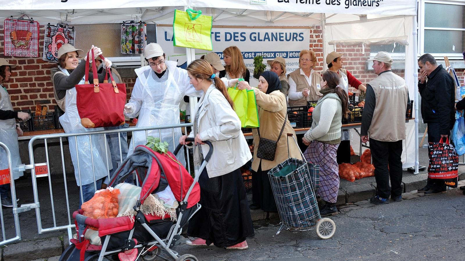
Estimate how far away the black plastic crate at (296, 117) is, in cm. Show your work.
Edge pixels: (297, 106), (297, 128)
Physical span ≈ 31.6 cm
Apparent span = 128 - 106 = 22 px
Focal length ≈ 400 px
Distance = focal length × physical span / apparent span = 400 × 31.6 / 22 = 574.5 cm
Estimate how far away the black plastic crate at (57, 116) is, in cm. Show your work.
Edge pixels: (58, 105), (55, 129)
Physical span ≈ 36.8 cm
Apparent span = √((58 - 55)² + (129 - 105)²) = 24 px
Distance = focal length × physical span / apparent span = 400 × 36.8 / 24 = 613.3 cm
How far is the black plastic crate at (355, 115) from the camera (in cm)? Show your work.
Edge pixels: (355, 106), (355, 122)
Physical span ≈ 25.1 cm
Apparent span = 122 - 106 = 16 px
Distance = focal length × physical span / apparent span = 400 × 25.1 / 16 = 627.5 cm
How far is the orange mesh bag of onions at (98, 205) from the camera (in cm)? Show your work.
Edge pixels: (81, 206), (118, 206)
Physical span ≈ 29.1 cm
Apparent span = 118 - 81 = 37 px
Distance = focal length × physical span / apparent span = 400 × 29.1 / 37 = 314.6 cm
